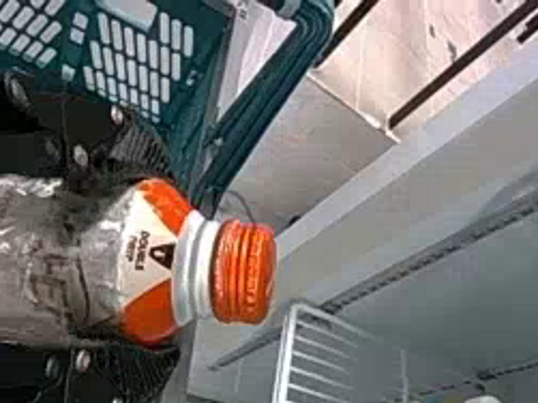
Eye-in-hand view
> For grasp planning: is the width of the orange cap seen at x=245, y=247 more than 0.5 inches?
A: Yes B: No
A: Yes
> The orange cap seen at x=245, y=247: which way does the bottle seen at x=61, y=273 have to move to get there, right or left?
A: right B: left
A: right
